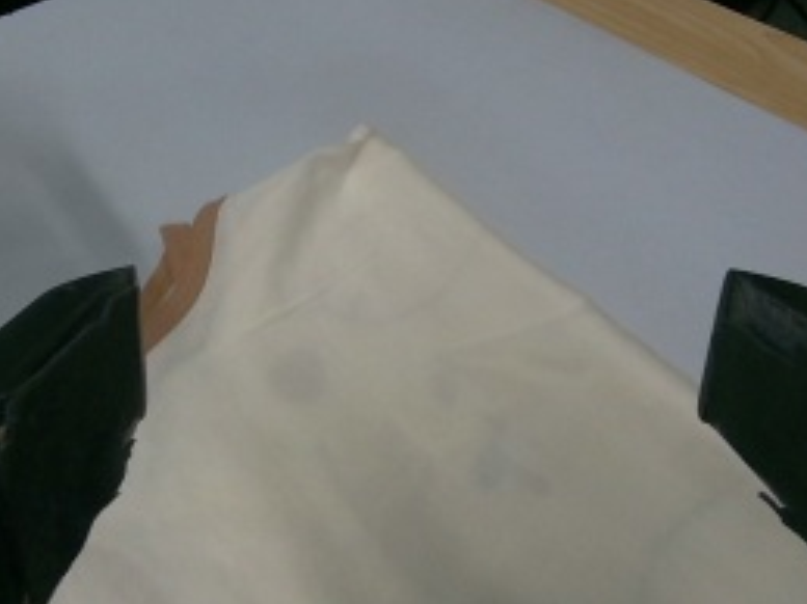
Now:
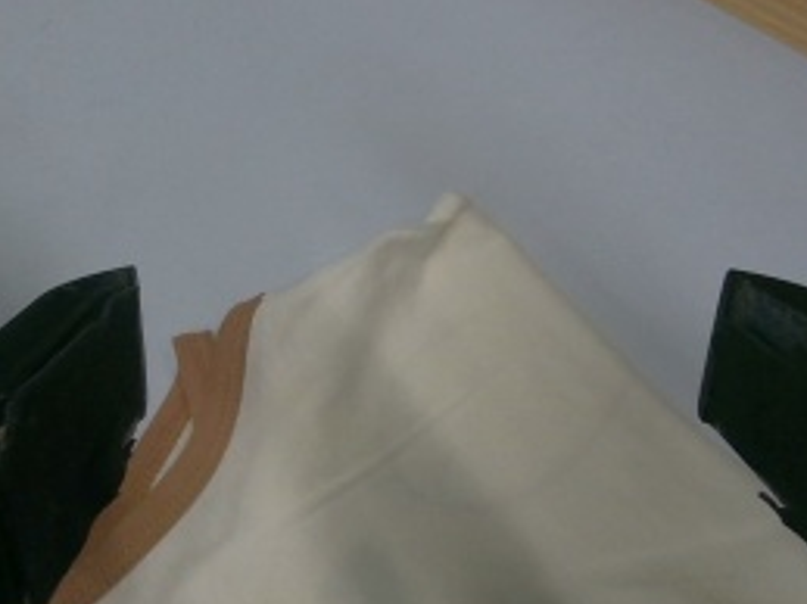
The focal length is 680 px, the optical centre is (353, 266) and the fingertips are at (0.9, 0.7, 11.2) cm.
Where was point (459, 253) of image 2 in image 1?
[368, 164]
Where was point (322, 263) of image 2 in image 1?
[267, 171]
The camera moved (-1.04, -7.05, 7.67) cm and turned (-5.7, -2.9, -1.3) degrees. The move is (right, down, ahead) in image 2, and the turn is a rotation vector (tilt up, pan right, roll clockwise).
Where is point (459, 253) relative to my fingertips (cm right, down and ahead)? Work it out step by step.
In image 1: (368, 164)
Lens distortion: small
With the camera's turn undone = (368, 164) rotated by (5.7, 2.9, 1.3) degrees = (406, 94)
Parallax in y = 94 - 253 = -159 px
Pixels from centre = 94 - 266 = -172 px
Depth = (focal length · move down - pixels from centre · move ahead) / parallax = (680 · (-7.05) - (-172) · 7.67) / (-159) = (-4794 - (-1319.24)) / (-159) = -3474.76 / (-159) = 21.9 cm
Right of the camera = (x - centre x) · depth / focal length = (459 - 353) · 21.9 / 680 = 3.4 cm
Down from the camera = (y - centre y) · depth / focal length = (253 - 266) · 21.9 / 680 = -0.4 cm
From the fingertips = (right, down, depth) - fingertips = (3.4, -0.4, 21.9) - (0.9, 0.7, 11.2) = (2.5, -1.1, 10.7) cm
Would the fingertips close on that exact spot? no
